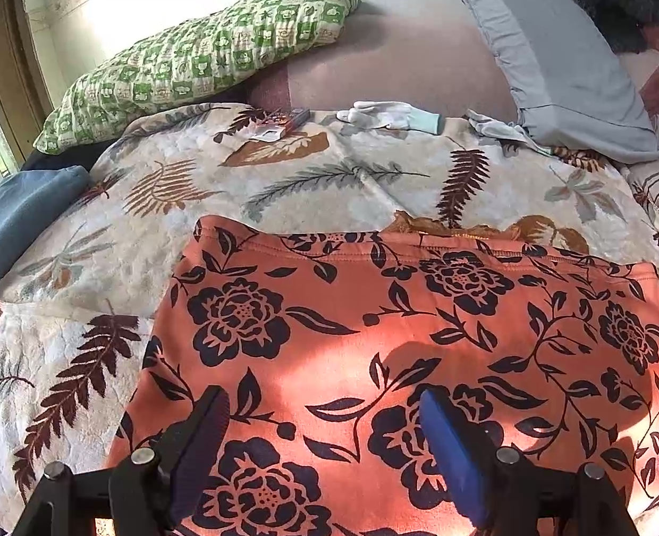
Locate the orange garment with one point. (403, 343)
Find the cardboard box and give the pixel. I can't tell, because I don't see any cardboard box.
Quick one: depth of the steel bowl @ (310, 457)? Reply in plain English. I don't see a steel bowl.
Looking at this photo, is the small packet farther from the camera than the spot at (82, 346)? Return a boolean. true
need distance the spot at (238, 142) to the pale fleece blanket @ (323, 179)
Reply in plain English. Close to 186 mm.
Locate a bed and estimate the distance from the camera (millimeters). (73, 322), 230 mm
